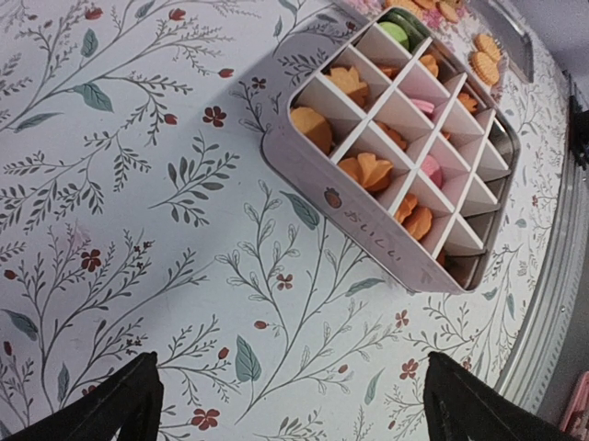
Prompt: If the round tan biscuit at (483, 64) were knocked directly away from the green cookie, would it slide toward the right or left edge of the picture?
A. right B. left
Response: A

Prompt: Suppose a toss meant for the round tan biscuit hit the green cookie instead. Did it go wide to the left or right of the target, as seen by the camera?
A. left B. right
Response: A

